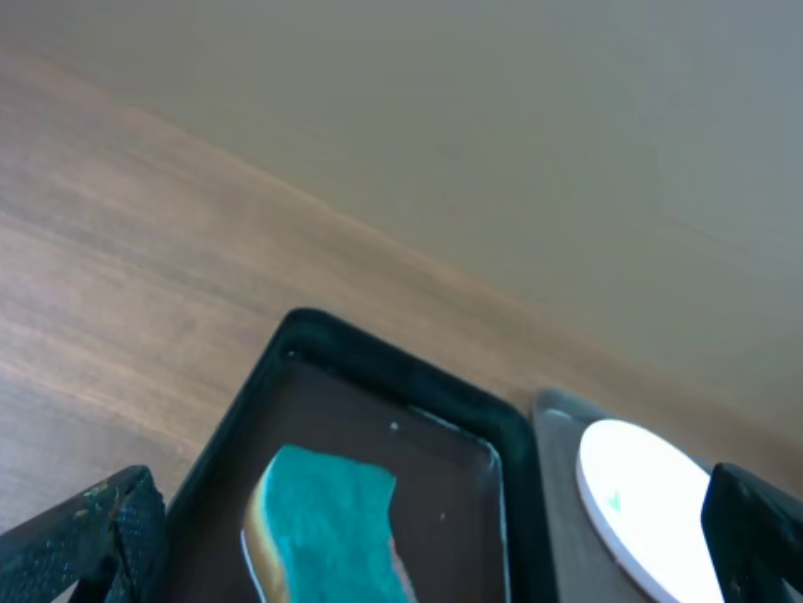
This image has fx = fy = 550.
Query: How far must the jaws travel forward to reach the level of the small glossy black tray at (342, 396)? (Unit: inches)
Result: 8.9
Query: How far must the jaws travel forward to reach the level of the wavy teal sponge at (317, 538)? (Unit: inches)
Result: 2.4
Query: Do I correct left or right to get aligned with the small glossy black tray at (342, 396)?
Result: left
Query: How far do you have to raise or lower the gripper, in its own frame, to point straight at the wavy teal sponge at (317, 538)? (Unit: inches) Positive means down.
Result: 3.2
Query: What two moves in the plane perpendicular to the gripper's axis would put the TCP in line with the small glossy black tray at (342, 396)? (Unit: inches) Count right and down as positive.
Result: [-2.4, 5.6]
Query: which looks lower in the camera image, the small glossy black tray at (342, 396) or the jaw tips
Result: the jaw tips
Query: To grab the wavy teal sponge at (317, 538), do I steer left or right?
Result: left
